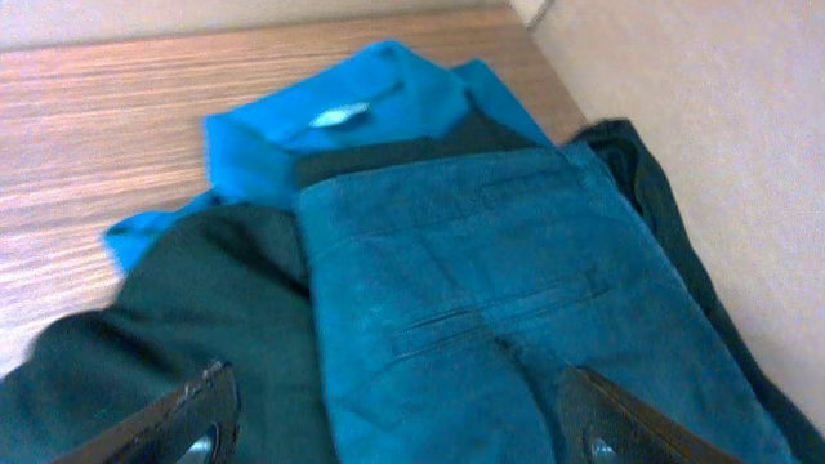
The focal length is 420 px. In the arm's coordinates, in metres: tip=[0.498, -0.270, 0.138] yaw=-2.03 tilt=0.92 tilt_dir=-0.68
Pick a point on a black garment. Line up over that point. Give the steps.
Black garment: at (611, 137)
Spot straight below the gripper: (338, 411)
Gap right in the image ≈ 0.197 m
Gap up in the image ≈ 0.202 m
Image right, in the arm's axes = (cos(yaw), sin(yaw)) = (cos(-2.03), sin(-2.03)) = (-0.443, -0.896)
Image up, in the arm's axes = (-sin(yaw), cos(yaw)) = (0.896, -0.443)
Move = gap right × image right + gap up × image up = 0.197 × (-0.443, -0.896) + 0.202 × (0.896, -0.443) = (0.094, -0.266) m
Goal = tip + move = (0.498, -0.270) + (0.094, -0.266) = (0.592, -0.536) m
Length of the move = √(0.094² + (-0.266)²) = 0.282 m
Lined up before moving (within 0.02 m)? 0.282 ≥ 0.02, so no
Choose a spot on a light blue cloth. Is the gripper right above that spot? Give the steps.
Light blue cloth: at (417, 96)
Spot straight below the gripper: (338, 411)
Gap right in the image ≈ 0.038 m
Gap up in the image ≈ 0.206 m
Image right, in the arm's axes = (cos(yaw), sin(yaw)) = (cos(-2.03), sin(-2.03)) = (-0.443, -0.896)
Image up, in the arm's axes = (-sin(yaw), cos(yaw)) = (0.896, -0.443)
Move = gap right × image right + gap up × image up = 0.038 × (-0.443, -0.896) + 0.206 × (0.896, -0.443) = (0.168, -0.125) m
Goal = tip + move = (0.498, -0.270) + (0.168, -0.125) = (0.666, -0.395) m
Length of the move = √(0.168² + (-0.125)²) = 0.209 m
Lined up (within 0.02 m)? 0.209 ≥ 0.02, so no
